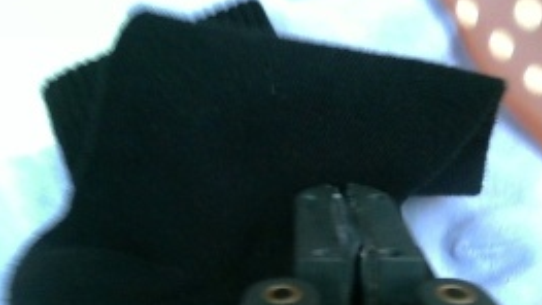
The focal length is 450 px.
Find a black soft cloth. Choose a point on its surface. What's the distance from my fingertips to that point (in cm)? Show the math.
Where the fingertips would meet: pixel (335, 229), depth ≈ 11.2 cm
Black soft cloth: pixel (223, 116), depth ≈ 9.8 cm
Ahead = object depth − fingertip depth = 9.8 − 11.2 = -1.4 cm
Right of the fingertips ≈ -2.6 cm
Down from the fingertips ≈ -2.6 cm
Straight-line distance = √(ahead² + right² + down²) = √((-1.4)² + (-2.6)² + (-2.6)²) = 3.9 cm
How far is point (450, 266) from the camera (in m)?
0.14
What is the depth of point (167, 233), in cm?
10.4
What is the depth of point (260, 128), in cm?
10.1
